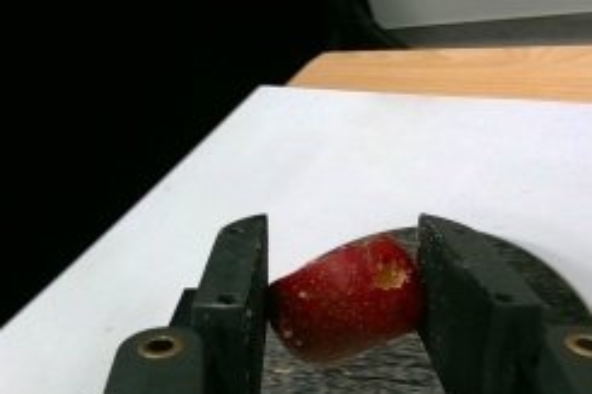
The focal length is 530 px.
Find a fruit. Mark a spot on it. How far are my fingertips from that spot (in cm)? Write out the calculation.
Where the fingertips would meet: at (340, 242), depth ≈ 11.2 cm
Fruit: at (346, 303), depth ≈ 9.3 cm
Forward = object depth − fingertip depth = 9.3 − 11.2 = -1.9 cm
Right of the fingertips ≈ 0.0 cm
Down from the fingertips ≈ 1.0 cm
Distance = √(forward² + right² + down²) = √((-1.9)² + 0.0² + 1.0²) = 2.1 cm
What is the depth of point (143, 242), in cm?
52.3
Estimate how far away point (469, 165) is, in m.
0.358
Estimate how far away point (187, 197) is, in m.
0.542
